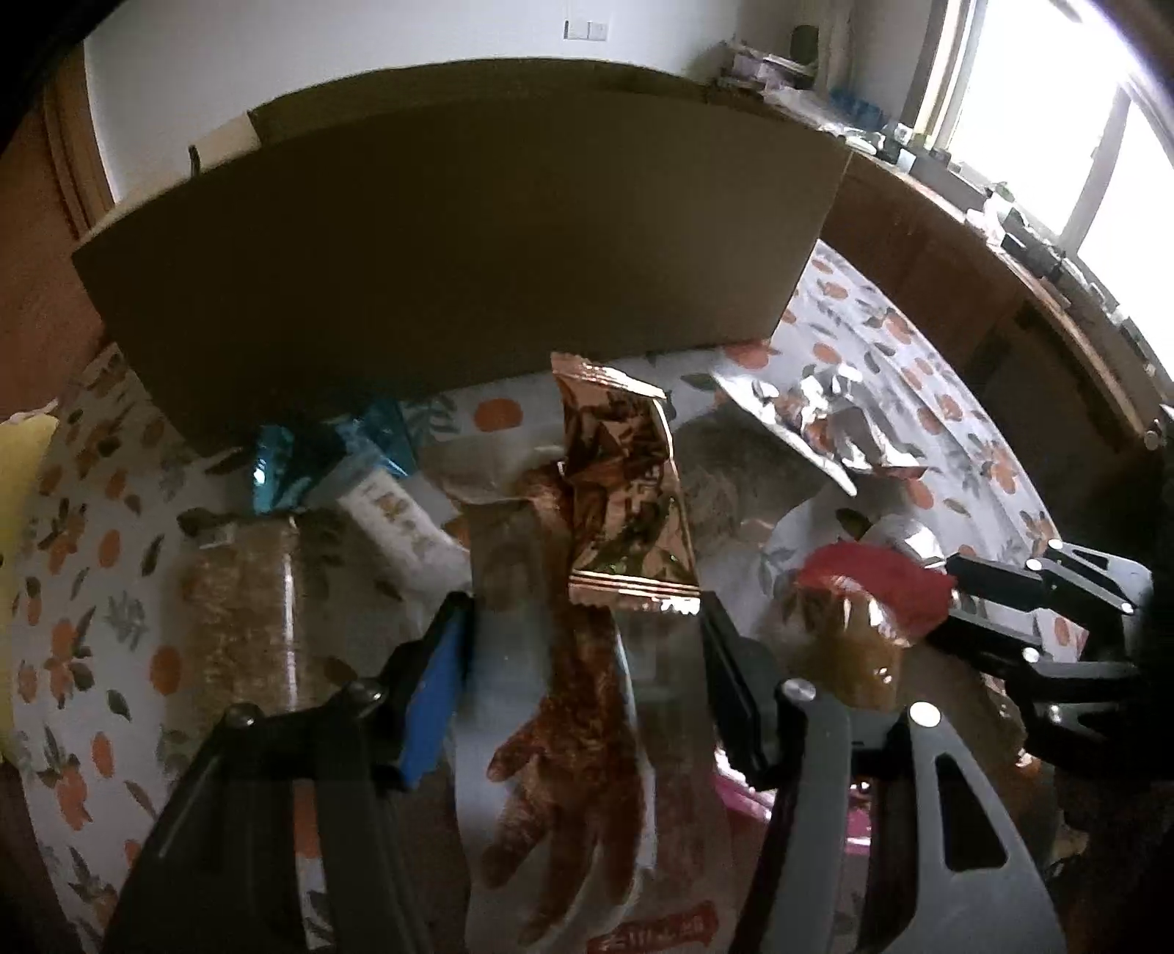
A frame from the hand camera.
Query: Does dragging the blue packet @ 331,454 rightward take it away from the middle of the image?
(a) yes
(b) no
Result: (b)
Query: Drag the blue packet @ 331,454 horizontally toward the nearest side edge of the frame. Which of its sides is at the back, right or left?
(a) right
(b) left
Result: (a)
